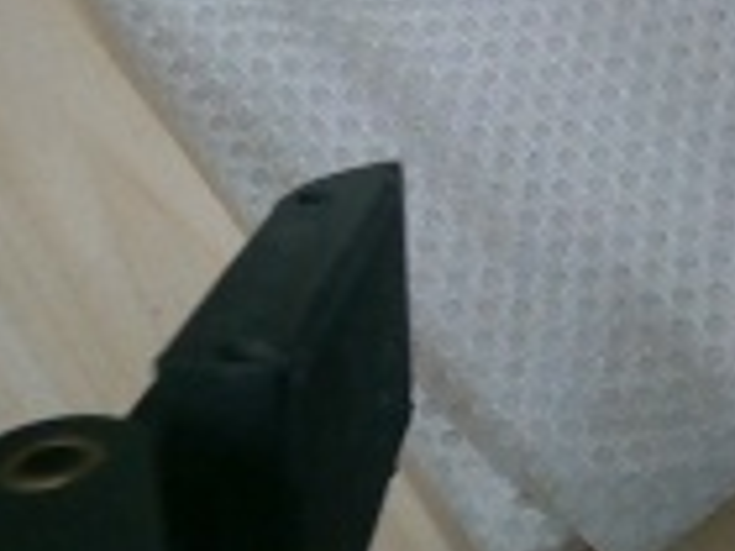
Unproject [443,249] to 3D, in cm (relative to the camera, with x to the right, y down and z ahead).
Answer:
(1.1, -0.4, 15.5)

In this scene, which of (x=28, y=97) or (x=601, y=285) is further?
(x=28, y=97)

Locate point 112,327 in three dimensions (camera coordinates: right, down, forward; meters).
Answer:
(-0.033, 0.007, 0.167)

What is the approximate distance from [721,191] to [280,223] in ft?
0.264

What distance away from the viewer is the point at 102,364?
167 millimetres

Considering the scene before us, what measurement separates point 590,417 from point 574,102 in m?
0.043

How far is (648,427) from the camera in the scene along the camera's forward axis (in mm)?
147

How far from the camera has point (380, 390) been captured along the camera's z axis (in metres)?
0.091

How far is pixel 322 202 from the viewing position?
94 mm

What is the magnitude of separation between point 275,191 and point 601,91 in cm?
4.7

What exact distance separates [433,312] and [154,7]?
0.061 meters

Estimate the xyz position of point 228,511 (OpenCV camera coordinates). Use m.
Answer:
(-0.008, 0.014, 0.074)

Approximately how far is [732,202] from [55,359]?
0.311 ft

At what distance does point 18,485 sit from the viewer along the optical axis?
71 millimetres

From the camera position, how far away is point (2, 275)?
0.172 m

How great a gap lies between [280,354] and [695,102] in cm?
9.8

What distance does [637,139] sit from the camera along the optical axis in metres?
0.153

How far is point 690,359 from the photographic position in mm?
148

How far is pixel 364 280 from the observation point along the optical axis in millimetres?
86
